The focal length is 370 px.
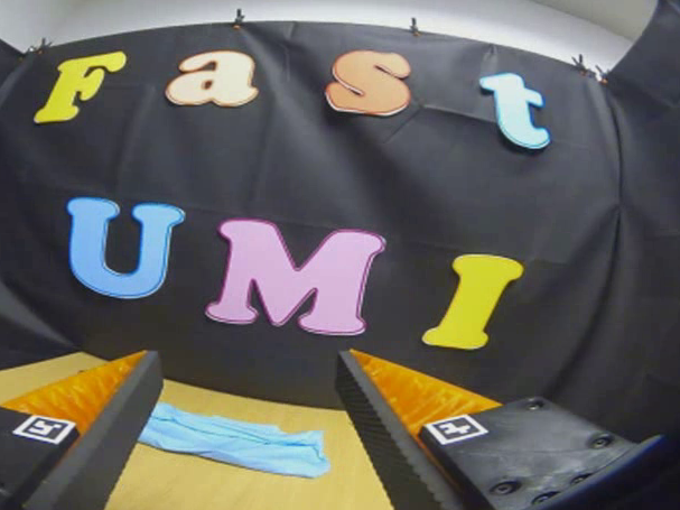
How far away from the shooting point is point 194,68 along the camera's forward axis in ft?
2.697

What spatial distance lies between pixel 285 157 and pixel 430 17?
991mm

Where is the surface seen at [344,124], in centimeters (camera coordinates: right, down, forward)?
(2.3, -36.0, 83.1)

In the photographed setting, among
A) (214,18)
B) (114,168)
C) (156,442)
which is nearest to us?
(156,442)

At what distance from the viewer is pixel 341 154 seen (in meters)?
0.840

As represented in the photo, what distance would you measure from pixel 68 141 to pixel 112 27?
68.7 cm

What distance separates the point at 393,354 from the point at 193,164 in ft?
2.463

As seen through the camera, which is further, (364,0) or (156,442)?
(364,0)

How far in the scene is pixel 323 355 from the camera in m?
0.865

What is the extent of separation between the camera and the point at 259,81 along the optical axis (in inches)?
32.35

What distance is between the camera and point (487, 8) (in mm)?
1104

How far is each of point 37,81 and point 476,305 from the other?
4.602ft

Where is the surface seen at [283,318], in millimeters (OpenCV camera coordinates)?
(-129, 176, 841)

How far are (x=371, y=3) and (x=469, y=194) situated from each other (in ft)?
3.261

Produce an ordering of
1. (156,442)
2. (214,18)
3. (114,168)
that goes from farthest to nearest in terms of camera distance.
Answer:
(214,18) > (114,168) > (156,442)

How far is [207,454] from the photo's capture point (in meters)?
0.605

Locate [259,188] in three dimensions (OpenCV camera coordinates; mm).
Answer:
(-192, -180, 827)

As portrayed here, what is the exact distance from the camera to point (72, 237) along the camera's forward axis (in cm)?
69.8

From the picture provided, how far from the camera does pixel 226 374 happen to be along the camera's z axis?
0.864m

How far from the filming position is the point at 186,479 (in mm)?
493

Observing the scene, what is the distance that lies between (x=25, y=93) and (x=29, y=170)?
0.938 feet

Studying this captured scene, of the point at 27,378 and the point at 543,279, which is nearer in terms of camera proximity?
the point at 27,378

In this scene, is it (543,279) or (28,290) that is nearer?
(28,290)
